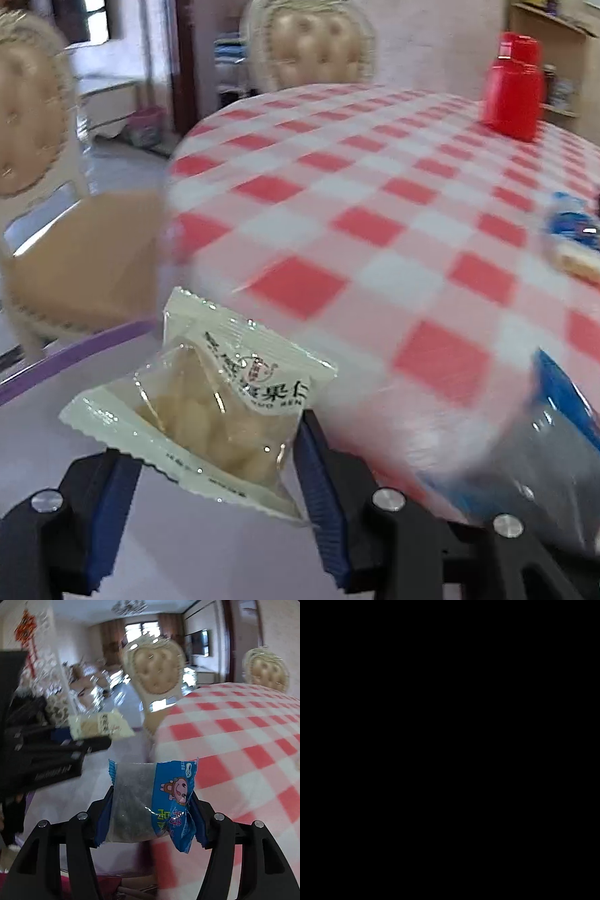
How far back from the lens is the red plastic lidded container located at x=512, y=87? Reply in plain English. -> Depth: 69.7 cm.
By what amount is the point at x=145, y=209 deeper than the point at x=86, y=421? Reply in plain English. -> Around 84.5 cm, I think.
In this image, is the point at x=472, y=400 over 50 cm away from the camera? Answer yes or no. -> no
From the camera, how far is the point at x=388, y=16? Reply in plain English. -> About 135.9 cm from the camera.
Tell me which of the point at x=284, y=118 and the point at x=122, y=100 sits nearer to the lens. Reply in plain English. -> It's the point at x=284, y=118.
